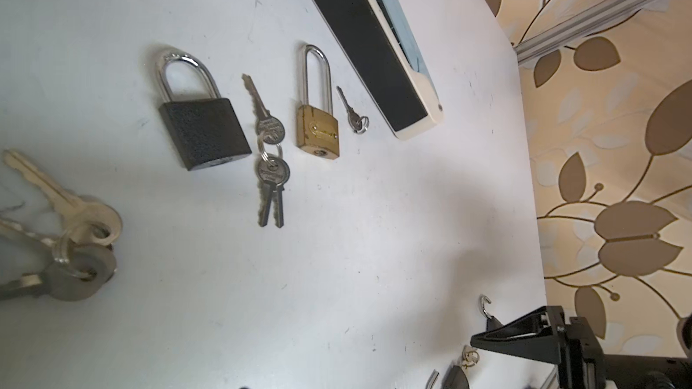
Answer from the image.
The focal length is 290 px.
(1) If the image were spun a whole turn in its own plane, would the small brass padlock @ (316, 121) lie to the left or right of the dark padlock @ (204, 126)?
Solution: right
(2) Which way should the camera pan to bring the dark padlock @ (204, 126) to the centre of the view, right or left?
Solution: left
